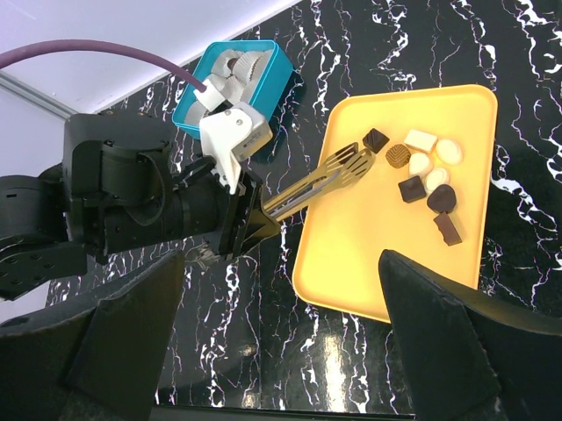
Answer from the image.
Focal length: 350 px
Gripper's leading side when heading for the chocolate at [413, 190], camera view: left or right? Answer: right
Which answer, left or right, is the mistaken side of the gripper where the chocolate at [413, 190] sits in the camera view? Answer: left
